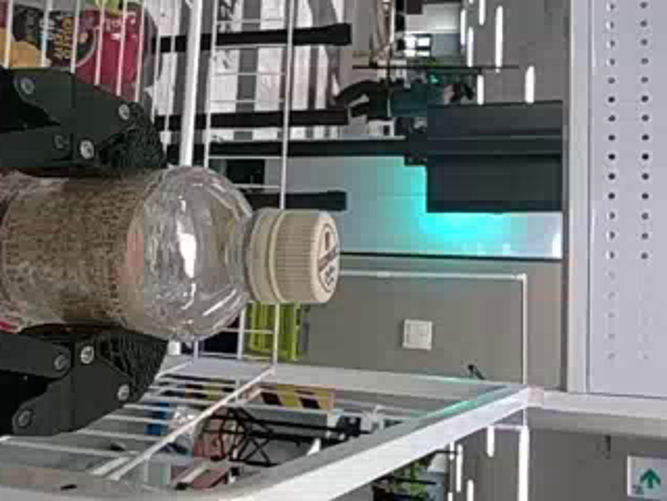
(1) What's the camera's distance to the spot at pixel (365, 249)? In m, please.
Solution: approx. 2.074 metres
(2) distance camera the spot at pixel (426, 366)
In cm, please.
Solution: approx. 195.0 centimetres
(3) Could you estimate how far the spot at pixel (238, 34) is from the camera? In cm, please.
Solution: approx. 163.5 centimetres
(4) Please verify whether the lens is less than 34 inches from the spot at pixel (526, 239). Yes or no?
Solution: no
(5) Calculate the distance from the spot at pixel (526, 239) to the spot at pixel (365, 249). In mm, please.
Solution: approx. 698 millimetres
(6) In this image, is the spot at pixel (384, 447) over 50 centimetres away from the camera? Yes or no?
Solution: no
